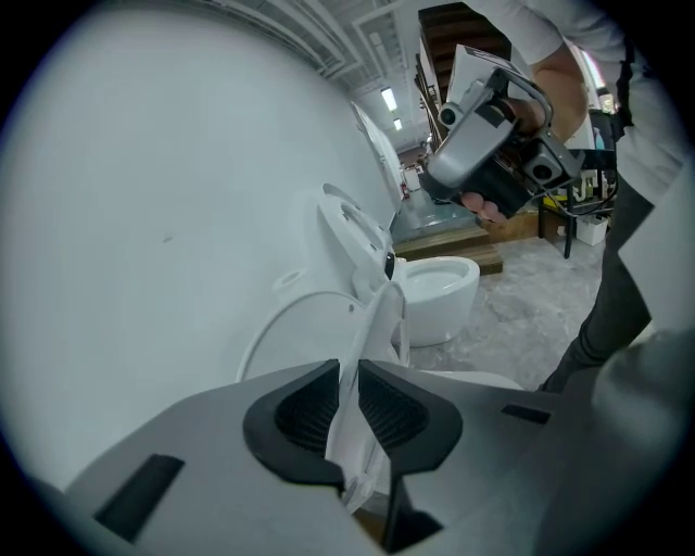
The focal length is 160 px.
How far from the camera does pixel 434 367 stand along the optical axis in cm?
77.2

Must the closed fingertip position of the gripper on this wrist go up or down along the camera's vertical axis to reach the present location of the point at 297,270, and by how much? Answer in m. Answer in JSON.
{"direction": "up", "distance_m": 0.069}

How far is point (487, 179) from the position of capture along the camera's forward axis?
3.56 inches

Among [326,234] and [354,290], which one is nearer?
[326,234]

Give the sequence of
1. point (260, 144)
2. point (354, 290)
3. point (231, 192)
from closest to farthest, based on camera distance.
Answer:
point (231, 192)
point (260, 144)
point (354, 290)

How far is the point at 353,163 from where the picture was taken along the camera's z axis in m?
1.388

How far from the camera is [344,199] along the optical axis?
2.780 ft

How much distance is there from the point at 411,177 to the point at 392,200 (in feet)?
8.725

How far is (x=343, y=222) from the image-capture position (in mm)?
675

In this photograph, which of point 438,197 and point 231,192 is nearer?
point 438,197

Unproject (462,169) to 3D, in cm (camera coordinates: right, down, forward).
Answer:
(7.1, -6.9, 8.0)

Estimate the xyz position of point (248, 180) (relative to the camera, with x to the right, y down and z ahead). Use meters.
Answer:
(-0.352, -0.344, 0.472)

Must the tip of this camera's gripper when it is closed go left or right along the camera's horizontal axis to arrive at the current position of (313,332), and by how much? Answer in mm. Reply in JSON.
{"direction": "left", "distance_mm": 63}

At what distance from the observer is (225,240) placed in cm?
39.6

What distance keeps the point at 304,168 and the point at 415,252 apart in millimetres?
1289

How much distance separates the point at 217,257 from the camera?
372mm

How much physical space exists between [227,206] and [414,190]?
5080 millimetres

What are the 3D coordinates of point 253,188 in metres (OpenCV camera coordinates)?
(-0.336, -0.320, 0.490)

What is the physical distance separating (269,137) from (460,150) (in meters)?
0.859

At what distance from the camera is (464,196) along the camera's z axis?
0.109 metres

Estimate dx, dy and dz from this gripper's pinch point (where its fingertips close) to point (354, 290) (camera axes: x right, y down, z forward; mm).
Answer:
(27, 16, 835)

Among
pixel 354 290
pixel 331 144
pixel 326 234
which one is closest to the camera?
pixel 326 234

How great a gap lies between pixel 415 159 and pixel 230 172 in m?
5.989

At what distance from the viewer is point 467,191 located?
0.107 metres

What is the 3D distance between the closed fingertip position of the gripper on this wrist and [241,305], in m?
0.430

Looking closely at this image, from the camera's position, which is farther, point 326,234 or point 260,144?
point 326,234

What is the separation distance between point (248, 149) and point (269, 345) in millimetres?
708
